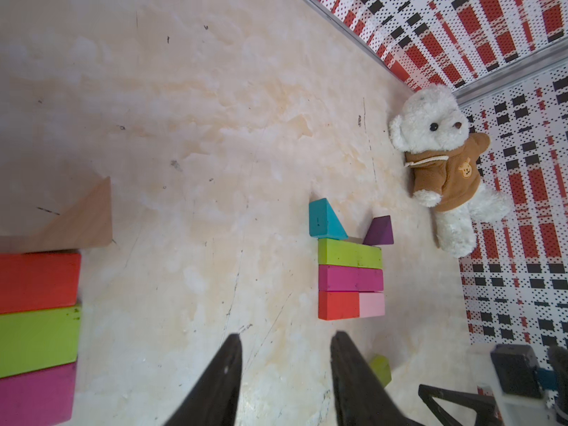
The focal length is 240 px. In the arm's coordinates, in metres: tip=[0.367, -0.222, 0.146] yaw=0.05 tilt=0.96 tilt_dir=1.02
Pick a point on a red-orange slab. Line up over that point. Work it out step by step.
Red-orange slab: pixel (7, 280)
Where the gripper would land: (183, 314)
Offset right in the picture ≈ -0.100 m
Offset up in the picture ≈ 0.025 m
Picture right, in the arm's axes = (cos(yaw), sin(yaw)) = (cos(0.05), sin(0.05)) = (0.999, 0.050)
Picture up, in the arm's axes = (-sin(yaw), cos(yaw)) = (-0.050, 0.999)
Move = offset right × picture right + offset up × picture up = -0.100 × (0.999, 0.050) + 0.025 × (-0.050, 0.999) = (-0.101, 0.020) m
Target = tip + move = (0.367, -0.222) + (-0.101, 0.020) = (0.266, -0.202) m
Distance to move = √((-0.101)² + 0.020²) = 0.103 m
Lined up already (within 0.02 m)? 0.103 ≥ 0.02, so no
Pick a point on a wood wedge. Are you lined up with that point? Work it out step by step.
Wood wedge: pixel (85, 221)
Where the gripper would land: (183, 314)
Offset right in the picture ≈ -0.072 m
Offset up in the picture ≈ 0.057 m
Picture right, in the arm's axes = (cos(yaw), sin(yaw)) = (cos(0.05), sin(0.05)) = (0.999, 0.050)
Picture up, in the arm's axes = (-sin(yaw), cos(yaw)) = (-0.050, 0.999)
Move = offset right × picture right + offset up × picture up = -0.072 × (0.999, 0.050) + 0.057 × (-0.050, 0.999) = (-0.075, 0.053) m
Target = tip + move = (0.367, -0.222) + (-0.075, 0.053) = (0.292, -0.169) m
Distance to move = √((-0.075)² + 0.053²) = 0.092 m
Lined up (within 0.02 m)? 0.092 ≥ 0.02, so no
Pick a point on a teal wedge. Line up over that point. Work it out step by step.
Teal wedge: pixel (325, 219)
Where the gripper would land: (183, 314)
Offset right in the picture ≈ 0.138 m
Offset up in the picture ≈ 0.088 m
Picture right, in the arm's axes = (cos(yaw), sin(yaw)) = (cos(0.05), sin(0.05)) = (0.999, 0.050)
Picture up, in the arm's axes = (-sin(yaw), cos(yaw)) = (-0.050, 0.999)
Move = offset right × picture right + offset up × picture up = 0.138 × (0.999, 0.050) + 0.088 × (-0.050, 0.999) = (0.133, 0.095) m
Target = tip + move = (0.367, -0.222) + (0.133, 0.095) = (0.500, -0.127) m
Distance to move = √(0.133² + 0.095²) = 0.163 m
Lined up already (within 0.02 m)? 0.163 ≥ 0.02, so no
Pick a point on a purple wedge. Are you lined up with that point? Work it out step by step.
Purple wedge: pixel (380, 232)
Where the gripper would land: (183, 314)
Offset right in the picture ≈ 0.260 m
Offset up in the picture ≈ 0.090 m
Picture right, in the arm's axes = (cos(yaw), sin(yaw)) = (cos(0.05), sin(0.05)) = (0.999, 0.050)
Picture up, in the arm's axes = (-sin(yaw), cos(yaw)) = (-0.050, 0.999)
Move = offset right × picture right + offset up × picture up = 0.260 × (0.999, 0.050) + 0.090 × (-0.050, 0.999) = (0.255, 0.103) m
Target = tip + move = (0.367, -0.222) + (0.255, 0.103) = (0.622, -0.119) m
Distance to move = √(0.255² + 0.103²) = 0.275 m
Lined up (within 0.02 m)? 0.275 ≥ 0.02, so no
